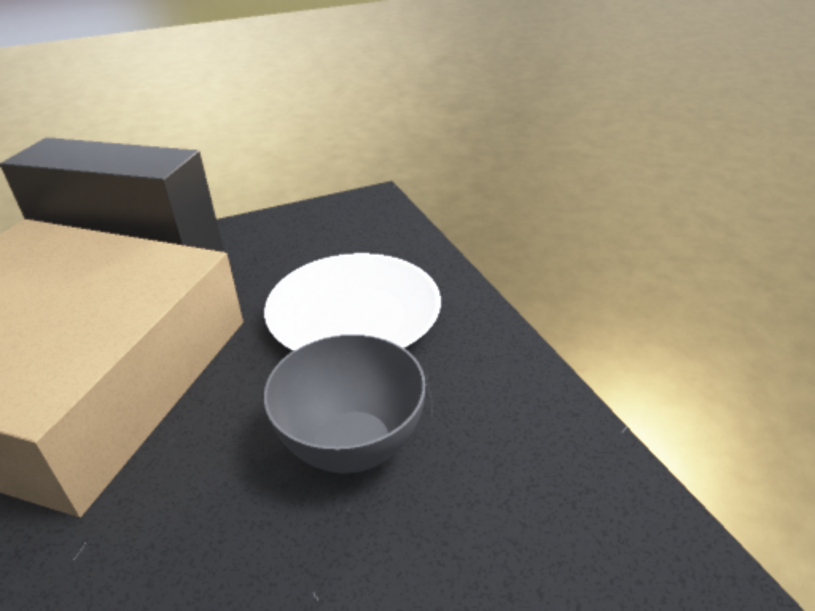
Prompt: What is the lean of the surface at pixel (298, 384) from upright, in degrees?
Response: 22

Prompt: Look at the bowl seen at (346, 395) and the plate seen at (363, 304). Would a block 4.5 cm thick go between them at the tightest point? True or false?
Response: False.

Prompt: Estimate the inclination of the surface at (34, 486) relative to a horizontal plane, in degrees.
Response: 90

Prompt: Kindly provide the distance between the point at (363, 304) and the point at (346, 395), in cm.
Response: 11.8

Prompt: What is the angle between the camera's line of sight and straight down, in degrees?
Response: 52

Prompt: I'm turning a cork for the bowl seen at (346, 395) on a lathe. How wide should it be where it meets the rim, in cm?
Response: 9.5

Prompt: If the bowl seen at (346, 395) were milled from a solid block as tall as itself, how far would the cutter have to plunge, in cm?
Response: 5.0

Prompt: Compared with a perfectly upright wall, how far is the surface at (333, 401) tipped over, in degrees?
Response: 40

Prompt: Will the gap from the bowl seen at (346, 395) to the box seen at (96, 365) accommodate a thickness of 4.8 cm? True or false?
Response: True.

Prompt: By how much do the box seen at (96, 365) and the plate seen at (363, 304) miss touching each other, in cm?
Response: 2.2

